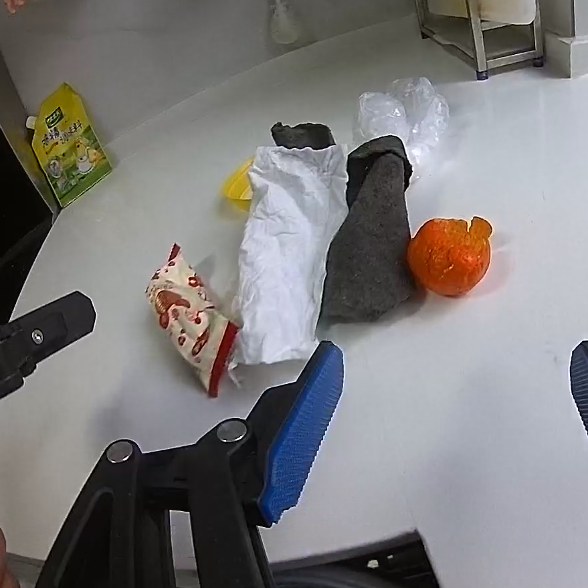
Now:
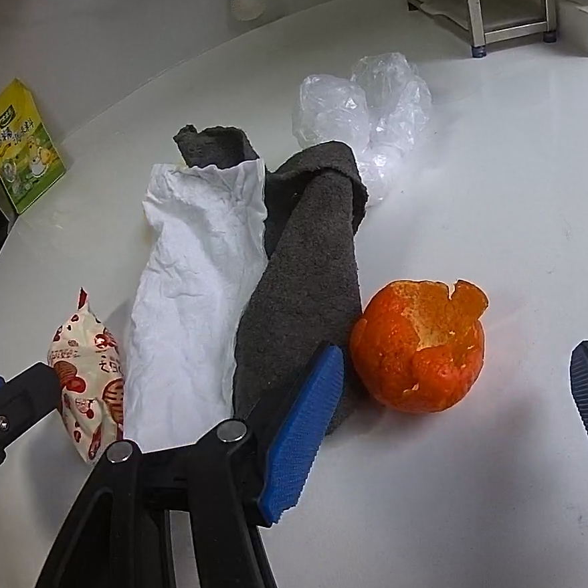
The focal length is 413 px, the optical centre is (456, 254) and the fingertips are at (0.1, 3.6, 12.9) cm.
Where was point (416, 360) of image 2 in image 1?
[451, 250]
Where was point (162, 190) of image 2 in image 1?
[267, 163]
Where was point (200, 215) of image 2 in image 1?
[296, 180]
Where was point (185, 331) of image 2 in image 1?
[284, 256]
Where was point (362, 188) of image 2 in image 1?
[409, 166]
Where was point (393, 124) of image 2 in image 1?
[424, 128]
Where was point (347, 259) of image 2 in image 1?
[403, 206]
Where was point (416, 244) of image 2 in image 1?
[442, 206]
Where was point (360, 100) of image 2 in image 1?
[401, 111]
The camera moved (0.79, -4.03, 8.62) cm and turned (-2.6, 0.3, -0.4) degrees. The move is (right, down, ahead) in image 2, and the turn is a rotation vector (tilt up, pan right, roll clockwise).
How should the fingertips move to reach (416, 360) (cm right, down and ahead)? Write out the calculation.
Same point in image 1: (451, 250)
Lens distortion: small
Corrected for the turn = (451, 250) rotated by (2.6, -0.3, 0.4) degrees = (449, 231)
Shift in y = 231 - 360 = -129 px
Pixels from centre = 231 - 254 = -23 px
Depth = (focal length * move down - pixels from centre * move ahead) / shift = (413 * (-4.03) - (-23) * 8.62) / (-129) = (-1664.39 - (-198.26)) / (-129) = -1466.13 / (-129) = 11.4 cm
Right of the camera = (x - centre x) * depth / focal length = (416 - 456) * 11.4 / 413 = -1.1 cm
Down from the camera = (y - centre y) * depth / focal length = (360 - 254) * 11.4 / 413 = 2.9 cm
From the fingertips = (right, down, depth) - fingertips = (-1.1, 2.9, 11.4) - (0.1, 3.6, 12.9) = (-1.2, -0.7, -1.5) cm
If I closed now, would that point be between the fingertips? maybe
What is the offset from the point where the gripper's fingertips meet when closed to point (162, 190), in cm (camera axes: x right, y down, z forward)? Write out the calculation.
Same point in image 1: (267, 163)
Lens distortion: too large to triangulate
Depth ≈ 14.4 cm
Right of the camera ≈ -12.7 cm
Down from the camera ≈ -2.8 cm
From the fingertips = (right, down, depth) - fingertips = (-12.7, -2.8, 14.4) - (0.1, 3.6, 12.9) = (-12.8, -6.4, 1.5) cm
If I closed now, would that point be between the fingertips? no
